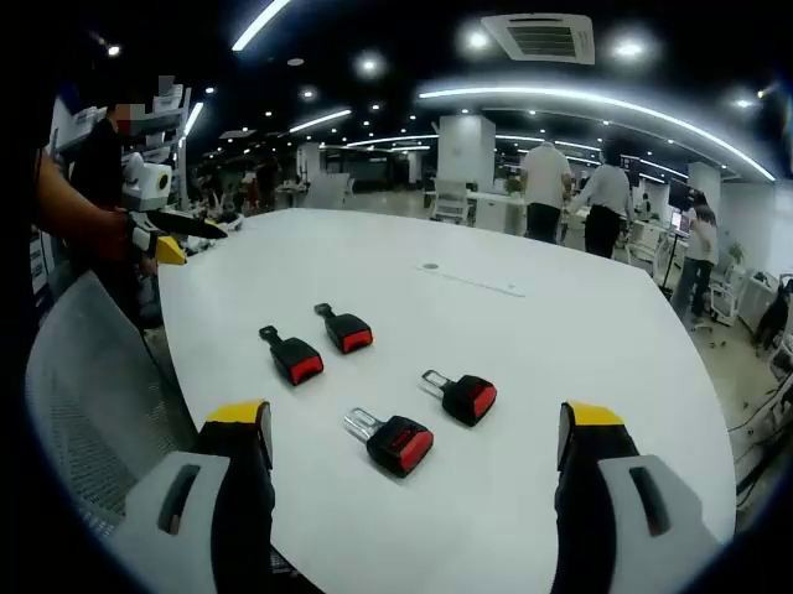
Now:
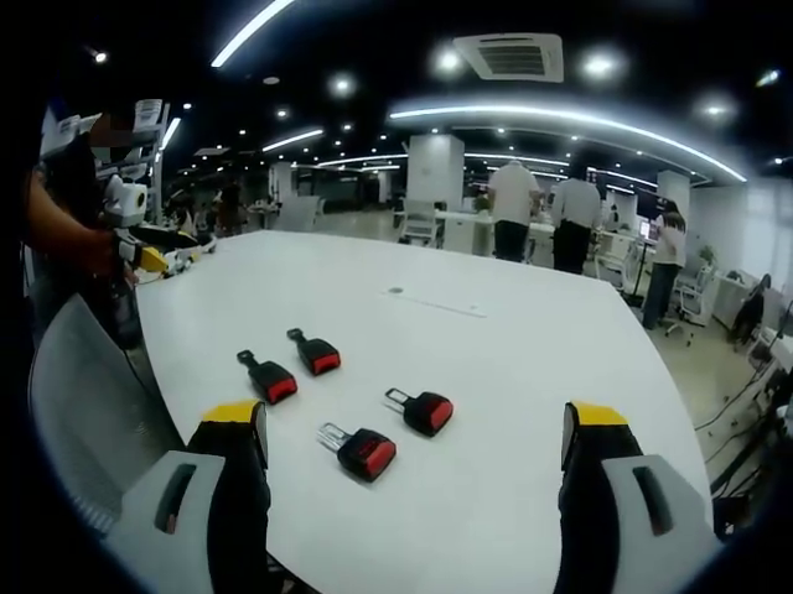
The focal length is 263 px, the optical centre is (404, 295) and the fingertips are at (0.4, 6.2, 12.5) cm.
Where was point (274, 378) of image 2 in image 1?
[298, 356]
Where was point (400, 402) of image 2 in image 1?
[439, 386]
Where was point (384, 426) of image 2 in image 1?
[421, 412]
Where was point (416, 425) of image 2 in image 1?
[457, 412]
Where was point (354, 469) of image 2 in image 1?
[385, 462]
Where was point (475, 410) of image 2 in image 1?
[517, 395]
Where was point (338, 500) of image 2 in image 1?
[363, 496]
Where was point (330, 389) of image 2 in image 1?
[360, 368]
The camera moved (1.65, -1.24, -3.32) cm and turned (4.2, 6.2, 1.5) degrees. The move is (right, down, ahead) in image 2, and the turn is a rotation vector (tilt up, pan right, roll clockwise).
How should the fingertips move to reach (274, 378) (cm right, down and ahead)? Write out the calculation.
In image 1: (298, 356)
Lens distortion: too large to triangulate
Depth ≈ 31.7 cm
Right of the camera ≈ -17.8 cm
Down from the camera ≈ 11.4 cm
From the fingertips = (right, down, depth) − fingertips = (-17.8, 11.4, 31.7) − (0.4, 6.2, 12.5) = (-18.2, 5.2, 19.2) cm
Would closing now pinch that exact spot? no
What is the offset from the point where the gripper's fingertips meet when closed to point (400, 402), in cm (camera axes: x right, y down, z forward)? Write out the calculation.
In image 1: (439, 386)
Lens distortion: small
Without the rotation = (439, 386) rotated by (-4.2, -6.2, -1.5) degrees = (414, 407)
Parallax in x = 414 − 400 = 14 px
Pixels from centre = 414 − 404 = 10 px
Depth = (focal length × move right − pixels from centre × move ahead) / parallax = (263 × 1.65 − 10 × (-3.32)) / 14 = (433.95 − (-33.2)) / 14 = 467.15 / 14 = 33.4 cm
Right of the camera ≈ -0.4 cm
Down from the camera ≈ 14.6 cm
From the fingertips = (right, down, depth) − fingertips = (-0.4, 14.6, 33.4) − (0.4, 6.2, 12.5) = (-0.8, 8.4, 20.9) cm
Would closing now pinch that exact spot? no
